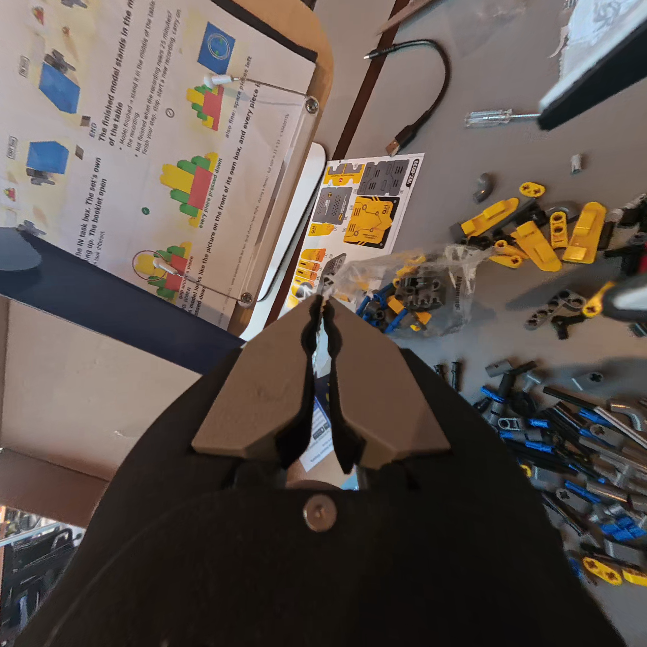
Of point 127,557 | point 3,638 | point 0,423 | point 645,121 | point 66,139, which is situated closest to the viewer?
point 127,557

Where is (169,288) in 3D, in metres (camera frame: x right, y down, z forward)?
(-0.159, -0.036, 0.280)

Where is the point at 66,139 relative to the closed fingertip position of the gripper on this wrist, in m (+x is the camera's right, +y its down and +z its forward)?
(-0.212, -0.137, 0.072)

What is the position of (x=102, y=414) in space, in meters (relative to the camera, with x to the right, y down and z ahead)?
(-0.232, 0.095, 0.285)

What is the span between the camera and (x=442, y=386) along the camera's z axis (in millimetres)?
81

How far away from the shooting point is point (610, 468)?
0.156 meters

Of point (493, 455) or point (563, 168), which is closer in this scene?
point (493, 455)

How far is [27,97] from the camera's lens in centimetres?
21.3

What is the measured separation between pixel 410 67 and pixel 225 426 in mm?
364

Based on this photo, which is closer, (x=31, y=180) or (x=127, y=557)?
(x=127, y=557)

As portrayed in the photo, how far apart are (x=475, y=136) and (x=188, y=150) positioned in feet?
0.822

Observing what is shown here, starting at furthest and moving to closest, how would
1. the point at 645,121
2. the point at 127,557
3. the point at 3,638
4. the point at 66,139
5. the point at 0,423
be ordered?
the point at 3,638 → the point at 0,423 → the point at 66,139 → the point at 645,121 → the point at 127,557

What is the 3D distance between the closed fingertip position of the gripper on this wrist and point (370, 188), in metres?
0.195

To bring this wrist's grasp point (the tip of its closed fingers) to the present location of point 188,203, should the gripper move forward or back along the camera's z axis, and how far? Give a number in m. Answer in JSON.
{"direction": "forward", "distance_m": 0.109}

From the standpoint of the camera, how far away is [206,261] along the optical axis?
27.9cm

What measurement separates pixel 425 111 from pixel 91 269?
306 millimetres

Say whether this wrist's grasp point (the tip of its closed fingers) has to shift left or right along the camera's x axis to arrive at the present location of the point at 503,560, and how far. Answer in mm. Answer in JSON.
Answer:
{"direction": "right", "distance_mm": 30}

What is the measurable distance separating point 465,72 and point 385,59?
0.104m

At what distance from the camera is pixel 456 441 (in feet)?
0.217

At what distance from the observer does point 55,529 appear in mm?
2502

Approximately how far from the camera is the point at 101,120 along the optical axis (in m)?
0.227

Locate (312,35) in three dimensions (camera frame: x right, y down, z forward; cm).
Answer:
(-1.0, -26.2, 24.7)

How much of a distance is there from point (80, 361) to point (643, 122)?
1.467 feet

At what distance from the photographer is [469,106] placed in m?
0.230

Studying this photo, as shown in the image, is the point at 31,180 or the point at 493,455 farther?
the point at 31,180

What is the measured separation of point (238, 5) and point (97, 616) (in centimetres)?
36.6

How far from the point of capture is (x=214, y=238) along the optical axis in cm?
27.5
